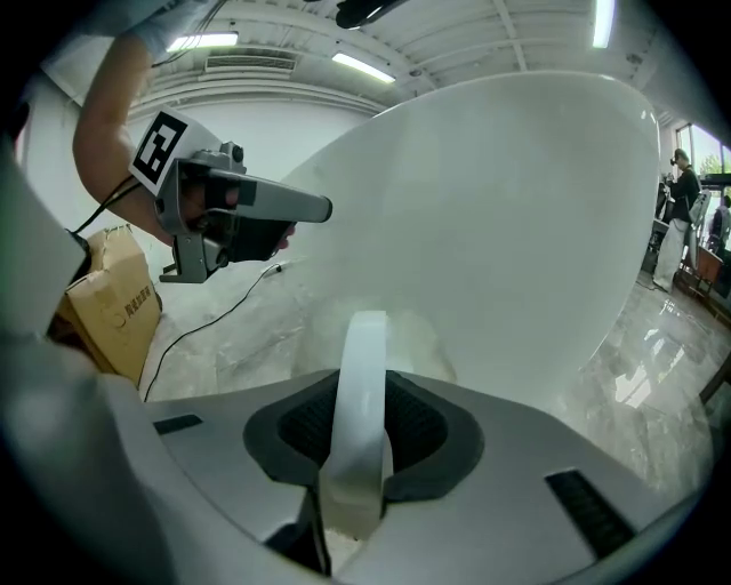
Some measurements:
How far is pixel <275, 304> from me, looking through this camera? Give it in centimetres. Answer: Approximately 77.3 cm.
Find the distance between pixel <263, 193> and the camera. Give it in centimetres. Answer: About 11.6 cm from the camera.
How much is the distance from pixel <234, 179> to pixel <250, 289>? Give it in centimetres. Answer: Best guess: 101.1 cm.
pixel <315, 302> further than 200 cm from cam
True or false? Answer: false
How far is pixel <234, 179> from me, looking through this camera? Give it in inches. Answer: Around 4.2 in.
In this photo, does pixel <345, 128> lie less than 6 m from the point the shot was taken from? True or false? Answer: true
